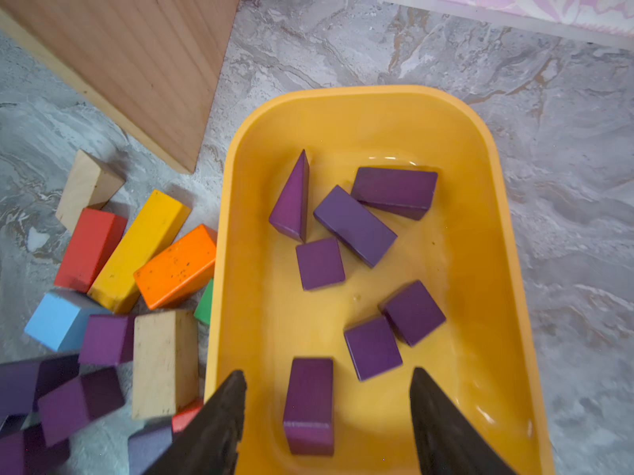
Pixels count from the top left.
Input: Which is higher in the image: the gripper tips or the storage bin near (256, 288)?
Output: the storage bin near (256, 288)
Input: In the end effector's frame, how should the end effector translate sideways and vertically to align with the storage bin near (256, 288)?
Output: left: 4.9 centimetres, then down: 3.0 centimetres
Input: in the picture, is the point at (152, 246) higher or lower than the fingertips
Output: higher
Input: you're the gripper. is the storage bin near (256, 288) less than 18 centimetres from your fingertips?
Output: yes
